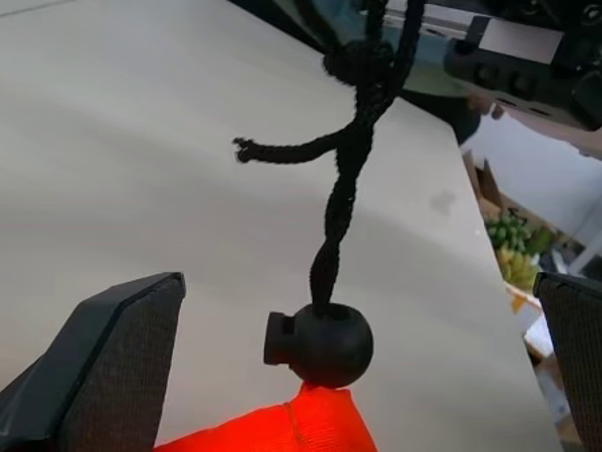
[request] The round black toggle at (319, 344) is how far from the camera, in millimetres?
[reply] Around 115 millimetres
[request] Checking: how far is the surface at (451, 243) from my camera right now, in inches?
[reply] Around 15.8 inches
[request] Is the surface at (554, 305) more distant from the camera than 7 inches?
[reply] No
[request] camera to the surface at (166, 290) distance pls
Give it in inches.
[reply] Around 3.8 inches
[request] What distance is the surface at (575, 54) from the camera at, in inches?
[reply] Around 5.1 inches
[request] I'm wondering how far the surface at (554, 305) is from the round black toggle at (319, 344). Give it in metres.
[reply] Around 0.048 metres
